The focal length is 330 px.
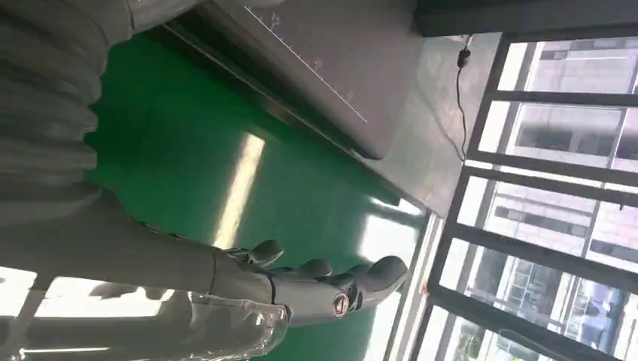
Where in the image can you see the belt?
(187, 157)

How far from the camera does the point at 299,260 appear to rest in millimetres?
420
